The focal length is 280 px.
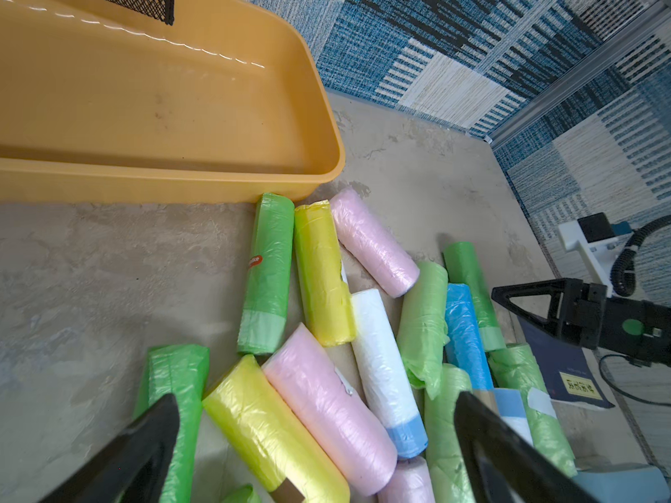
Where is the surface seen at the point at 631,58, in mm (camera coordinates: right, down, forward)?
(580, -356, 583)

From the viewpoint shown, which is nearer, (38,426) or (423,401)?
(38,426)

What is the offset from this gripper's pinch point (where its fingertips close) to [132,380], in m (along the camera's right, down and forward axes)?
(-0.143, 0.041, 0.103)

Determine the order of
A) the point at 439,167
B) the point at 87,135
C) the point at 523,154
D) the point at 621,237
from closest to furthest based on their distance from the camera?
1. the point at 87,135
2. the point at 621,237
3. the point at 439,167
4. the point at 523,154

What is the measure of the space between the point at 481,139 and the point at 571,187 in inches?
8.64

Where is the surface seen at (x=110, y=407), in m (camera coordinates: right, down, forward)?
(-0.157, 0.102, 0.188)

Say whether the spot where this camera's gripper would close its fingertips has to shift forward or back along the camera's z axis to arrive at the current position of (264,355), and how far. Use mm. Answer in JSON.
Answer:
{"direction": "forward", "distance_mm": 135}

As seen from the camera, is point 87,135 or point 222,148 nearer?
point 87,135

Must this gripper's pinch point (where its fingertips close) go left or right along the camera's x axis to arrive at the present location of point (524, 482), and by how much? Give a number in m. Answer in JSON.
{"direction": "right", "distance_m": 0.050}

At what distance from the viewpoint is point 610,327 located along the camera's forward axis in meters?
0.326

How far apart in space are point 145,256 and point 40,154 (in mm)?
120

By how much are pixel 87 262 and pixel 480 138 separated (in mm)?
824

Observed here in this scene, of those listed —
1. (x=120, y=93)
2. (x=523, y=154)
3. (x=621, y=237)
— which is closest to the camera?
(x=120, y=93)

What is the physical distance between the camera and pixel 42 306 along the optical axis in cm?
18.5

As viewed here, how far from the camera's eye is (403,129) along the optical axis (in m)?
0.539

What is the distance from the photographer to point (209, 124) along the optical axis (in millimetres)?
316

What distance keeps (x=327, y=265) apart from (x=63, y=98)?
289 mm

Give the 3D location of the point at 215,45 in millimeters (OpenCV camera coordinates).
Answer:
(-154, -247, 345)

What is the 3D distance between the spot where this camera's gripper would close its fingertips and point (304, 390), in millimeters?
139

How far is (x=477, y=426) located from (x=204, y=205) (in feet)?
0.911

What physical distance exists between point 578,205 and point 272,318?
0.737m

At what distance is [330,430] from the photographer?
225mm

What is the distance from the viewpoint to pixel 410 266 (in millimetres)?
341

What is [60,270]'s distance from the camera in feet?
0.646

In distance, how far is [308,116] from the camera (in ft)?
1.171

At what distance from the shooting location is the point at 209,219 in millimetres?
276
